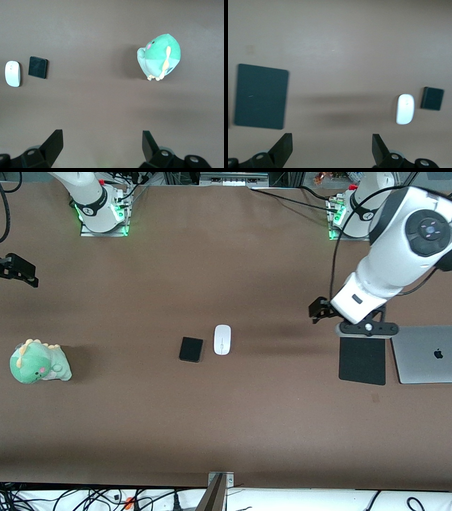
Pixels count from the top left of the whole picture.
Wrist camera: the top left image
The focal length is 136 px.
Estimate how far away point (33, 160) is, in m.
0.100
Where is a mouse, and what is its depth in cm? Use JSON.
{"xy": [13, 73], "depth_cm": 57.7}
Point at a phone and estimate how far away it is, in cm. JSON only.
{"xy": [38, 67], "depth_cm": 57.3}
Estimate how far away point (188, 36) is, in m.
0.528
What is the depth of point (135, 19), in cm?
52.8
